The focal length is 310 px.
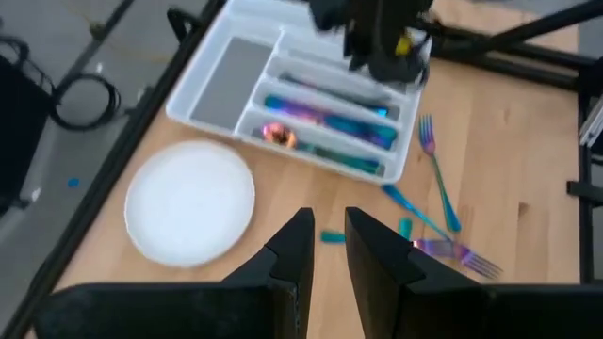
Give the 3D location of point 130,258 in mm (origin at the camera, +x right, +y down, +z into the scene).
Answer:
(-259, 128, 451)

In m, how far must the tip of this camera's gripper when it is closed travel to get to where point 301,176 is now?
0.39

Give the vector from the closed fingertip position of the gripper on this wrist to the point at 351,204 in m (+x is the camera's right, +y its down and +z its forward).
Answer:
(0.066, 0.032, 0.375)

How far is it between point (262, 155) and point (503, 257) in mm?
407

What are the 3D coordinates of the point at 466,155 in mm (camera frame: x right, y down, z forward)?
(277, -29, 517)

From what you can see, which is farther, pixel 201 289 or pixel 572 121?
pixel 572 121

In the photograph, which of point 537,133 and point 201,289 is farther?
point 537,133

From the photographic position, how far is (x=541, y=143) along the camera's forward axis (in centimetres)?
52.5

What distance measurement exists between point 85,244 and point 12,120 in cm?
126.6

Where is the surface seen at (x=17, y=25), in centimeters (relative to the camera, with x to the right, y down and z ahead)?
(-159.5, -81.7, 168.7)

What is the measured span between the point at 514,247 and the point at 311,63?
0.45 m

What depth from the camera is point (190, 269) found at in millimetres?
446

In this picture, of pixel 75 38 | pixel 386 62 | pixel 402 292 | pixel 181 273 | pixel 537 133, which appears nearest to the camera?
pixel 402 292

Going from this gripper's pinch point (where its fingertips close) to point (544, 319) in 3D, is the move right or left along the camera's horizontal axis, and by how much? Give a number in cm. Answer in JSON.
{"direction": "right", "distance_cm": 1.8}

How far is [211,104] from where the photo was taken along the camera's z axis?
546mm

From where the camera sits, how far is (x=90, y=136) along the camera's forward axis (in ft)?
4.78

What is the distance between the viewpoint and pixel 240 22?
580 mm

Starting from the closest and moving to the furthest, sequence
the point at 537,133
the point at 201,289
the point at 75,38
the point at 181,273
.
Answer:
the point at 201,289
the point at 181,273
the point at 537,133
the point at 75,38

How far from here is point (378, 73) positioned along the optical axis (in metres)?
0.33

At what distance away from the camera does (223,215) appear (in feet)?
1.54

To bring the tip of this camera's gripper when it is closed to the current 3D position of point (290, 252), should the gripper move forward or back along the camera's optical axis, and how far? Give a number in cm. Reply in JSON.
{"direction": "back", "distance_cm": 3.9}

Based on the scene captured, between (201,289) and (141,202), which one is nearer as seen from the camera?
(201,289)

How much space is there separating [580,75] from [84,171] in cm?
174.6

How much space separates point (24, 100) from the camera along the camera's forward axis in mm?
1313

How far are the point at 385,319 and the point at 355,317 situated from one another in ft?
1.31

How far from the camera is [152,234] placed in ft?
1.47

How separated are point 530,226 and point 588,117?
0.765 feet
